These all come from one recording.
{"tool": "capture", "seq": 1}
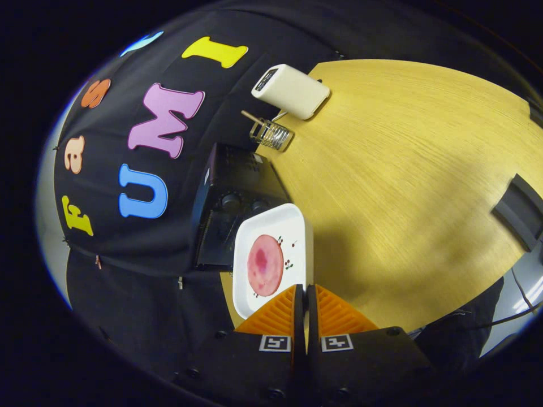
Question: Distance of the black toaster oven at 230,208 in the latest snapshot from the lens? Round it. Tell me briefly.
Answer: About 37cm.

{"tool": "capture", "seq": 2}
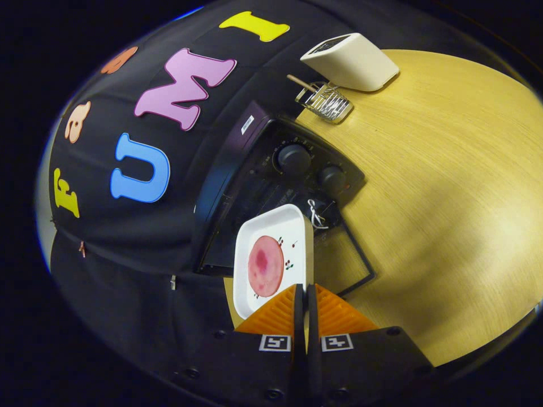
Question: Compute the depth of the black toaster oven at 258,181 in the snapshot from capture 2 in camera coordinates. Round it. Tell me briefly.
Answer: 23cm or so.

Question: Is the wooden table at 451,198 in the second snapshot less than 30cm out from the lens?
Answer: yes

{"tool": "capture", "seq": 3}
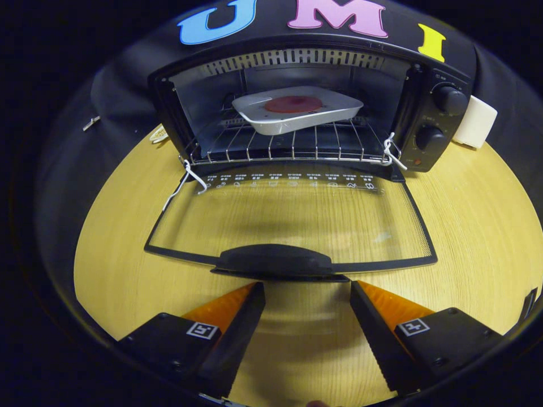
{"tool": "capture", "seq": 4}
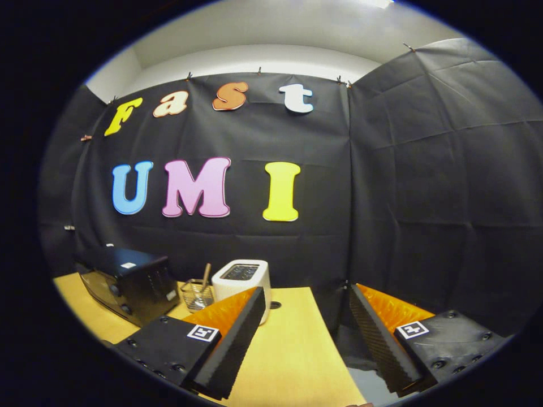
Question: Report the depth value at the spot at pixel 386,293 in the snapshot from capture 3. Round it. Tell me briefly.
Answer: Maybe 10cm.

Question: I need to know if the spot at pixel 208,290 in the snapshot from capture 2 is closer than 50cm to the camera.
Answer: no

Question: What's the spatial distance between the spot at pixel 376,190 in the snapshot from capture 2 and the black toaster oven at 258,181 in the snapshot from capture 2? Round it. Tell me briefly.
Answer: About 19cm apart.

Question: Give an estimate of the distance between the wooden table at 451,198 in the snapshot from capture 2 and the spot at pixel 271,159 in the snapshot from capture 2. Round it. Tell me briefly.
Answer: Approximately 24cm.

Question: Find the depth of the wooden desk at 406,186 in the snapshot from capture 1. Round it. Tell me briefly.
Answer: Close to 22cm.

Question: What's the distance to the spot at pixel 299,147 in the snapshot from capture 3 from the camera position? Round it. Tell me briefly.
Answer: Roughly 22cm from the viewpoint.

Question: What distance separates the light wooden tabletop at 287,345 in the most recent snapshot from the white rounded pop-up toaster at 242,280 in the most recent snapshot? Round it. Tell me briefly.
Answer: Roughly 21cm in a straight line.

